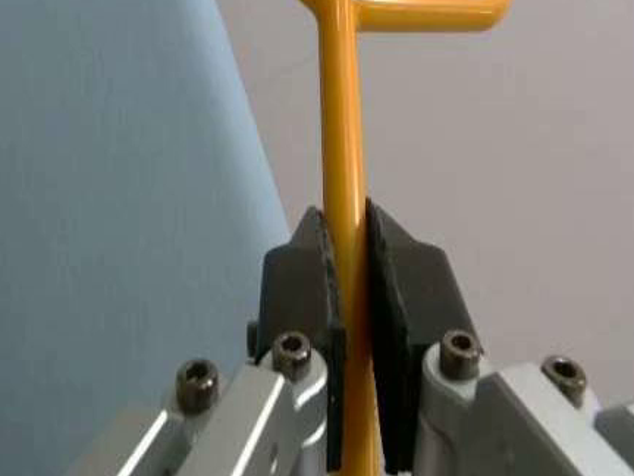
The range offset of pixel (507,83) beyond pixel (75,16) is seventeen centimetres.
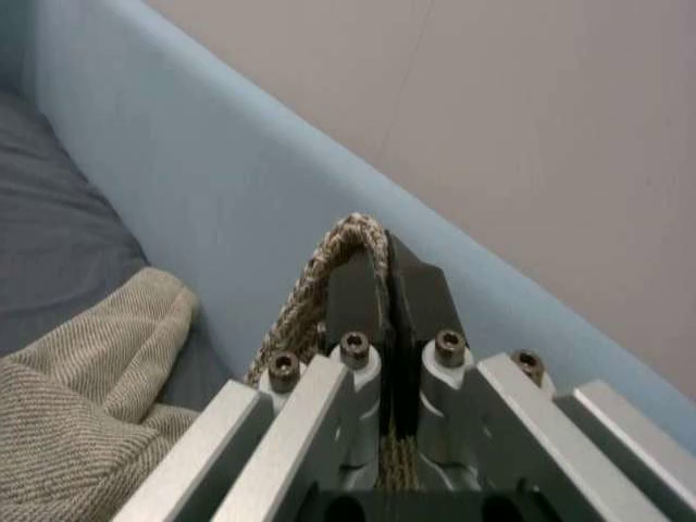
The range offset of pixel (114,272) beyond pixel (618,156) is sixteen centimetres.
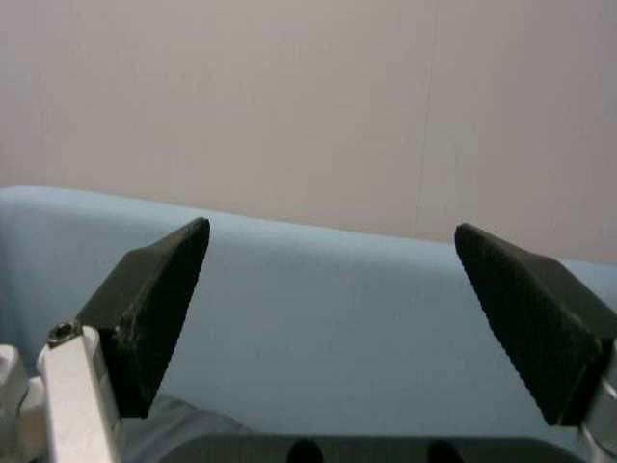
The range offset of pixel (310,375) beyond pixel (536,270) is twenty-nine centimetres.
